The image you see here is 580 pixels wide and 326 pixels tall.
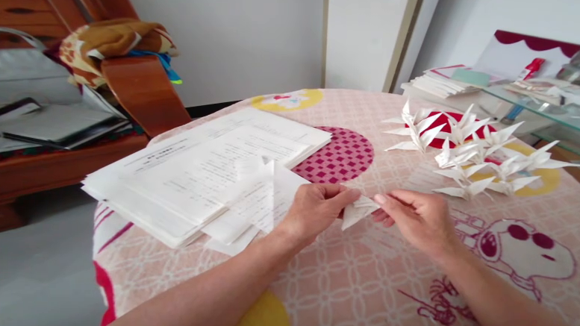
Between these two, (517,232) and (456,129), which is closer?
(517,232)

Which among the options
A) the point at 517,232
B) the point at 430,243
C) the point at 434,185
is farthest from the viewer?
the point at 434,185

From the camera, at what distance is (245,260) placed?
24.7 cm

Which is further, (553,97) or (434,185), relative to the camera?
(553,97)

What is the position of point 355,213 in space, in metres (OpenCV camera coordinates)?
(0.085, 0.086, 0.288)

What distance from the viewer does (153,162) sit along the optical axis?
0.479 metres

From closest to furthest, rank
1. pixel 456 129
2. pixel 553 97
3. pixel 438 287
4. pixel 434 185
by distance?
pixel 438 287
pixel 434 185
pixel 456 129
pixel 553 97

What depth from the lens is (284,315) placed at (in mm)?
250

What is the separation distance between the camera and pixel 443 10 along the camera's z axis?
3.492 ft

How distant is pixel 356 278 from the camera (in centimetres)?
27.0

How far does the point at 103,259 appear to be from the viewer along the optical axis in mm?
345

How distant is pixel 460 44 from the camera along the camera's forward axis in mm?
1090

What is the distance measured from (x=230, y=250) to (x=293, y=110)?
1.550ft

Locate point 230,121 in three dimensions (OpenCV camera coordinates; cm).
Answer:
(-13.2, -12.4, 58.8)

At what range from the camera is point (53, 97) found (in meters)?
1.026

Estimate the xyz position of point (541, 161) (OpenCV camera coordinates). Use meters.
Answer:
(0.467, -0.005, 0.358)

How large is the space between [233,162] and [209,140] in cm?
10.7

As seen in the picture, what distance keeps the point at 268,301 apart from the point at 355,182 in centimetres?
25.5

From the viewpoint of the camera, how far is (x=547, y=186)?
1.155ft

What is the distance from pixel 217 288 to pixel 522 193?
50.2cm

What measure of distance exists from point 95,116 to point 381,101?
3.004 feet

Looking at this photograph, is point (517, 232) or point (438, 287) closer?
point (438, 287)

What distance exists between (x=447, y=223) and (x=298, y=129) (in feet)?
1.331
